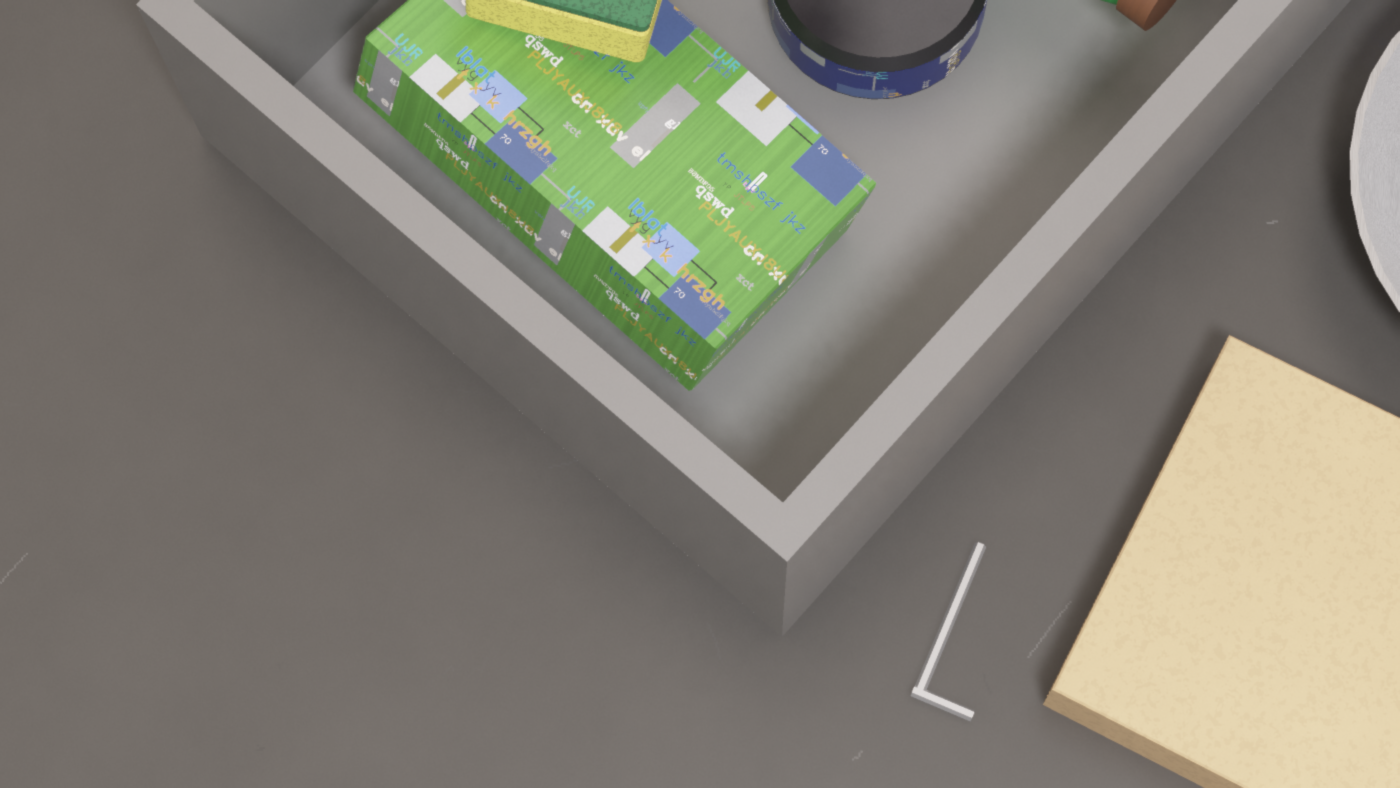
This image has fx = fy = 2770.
So how far is the spot at 336,561 from the hex key at 943,638?
Answer: 22.6 centimeters.
So how far is the box at 623,168 from the spot at 333,611?
Answer: 19.5 centimeters.
So how far is the spot at 1142,670 from the spot at 41,634?
Answer: 40.1 centimeters.
So how far is the spot at 111,132 from the spot at 223,129?
Answer: 7.0 centimeters.
does the hex key at 943,638 exceed 60 centimeters in distance from the camera
(yes/no)
Answer: Yes.
